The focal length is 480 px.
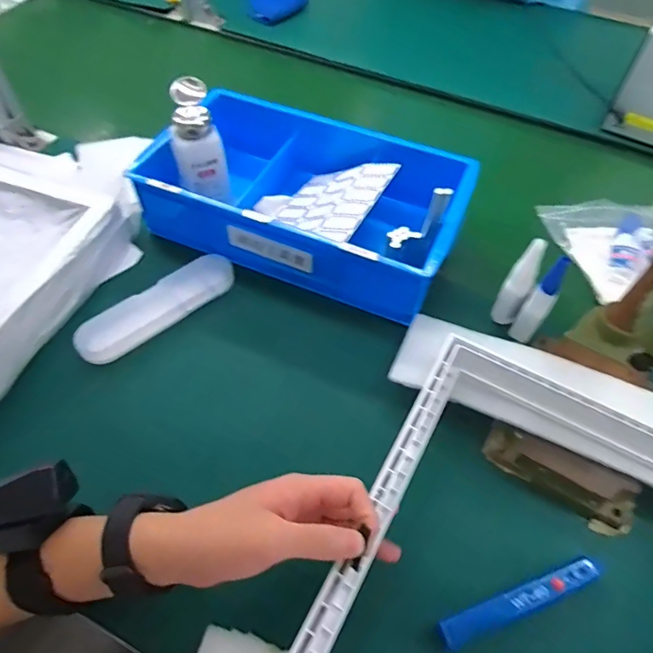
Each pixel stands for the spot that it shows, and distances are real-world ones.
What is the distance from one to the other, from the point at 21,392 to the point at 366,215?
384 millimetres

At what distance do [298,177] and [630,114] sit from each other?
1.567ft

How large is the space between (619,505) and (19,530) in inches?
18.02

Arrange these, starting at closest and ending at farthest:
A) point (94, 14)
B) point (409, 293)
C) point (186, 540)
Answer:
point (186, 540) < point (409, 293) < point (94, 14)

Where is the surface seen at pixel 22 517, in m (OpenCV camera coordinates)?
(-0.199, 0.125, 0.318)

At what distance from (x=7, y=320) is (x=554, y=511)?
0.53m

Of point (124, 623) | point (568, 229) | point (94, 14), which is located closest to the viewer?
point (124, 623)

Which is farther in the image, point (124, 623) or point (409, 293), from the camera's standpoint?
point (409, 293)

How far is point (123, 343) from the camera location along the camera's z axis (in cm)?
49.7

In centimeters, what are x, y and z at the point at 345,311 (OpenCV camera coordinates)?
(2.1, -1.7, 54.3)

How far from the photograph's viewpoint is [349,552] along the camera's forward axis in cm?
31.1

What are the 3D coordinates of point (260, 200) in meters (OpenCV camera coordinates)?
(-0.078, -0.149, 0.573)

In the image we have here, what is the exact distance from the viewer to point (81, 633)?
951 millimetres

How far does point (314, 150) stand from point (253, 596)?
20.95 inches

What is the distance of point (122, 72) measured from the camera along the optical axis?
125.3cm

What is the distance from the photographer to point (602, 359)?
0.46 meters

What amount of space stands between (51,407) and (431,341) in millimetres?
375

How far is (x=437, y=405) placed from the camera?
0.41 m

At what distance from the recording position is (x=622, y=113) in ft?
2.25

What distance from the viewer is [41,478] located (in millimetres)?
322

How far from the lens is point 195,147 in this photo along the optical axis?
0.53 m

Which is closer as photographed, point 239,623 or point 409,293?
point 239,623

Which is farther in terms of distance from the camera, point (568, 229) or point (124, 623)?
point (568, 229)
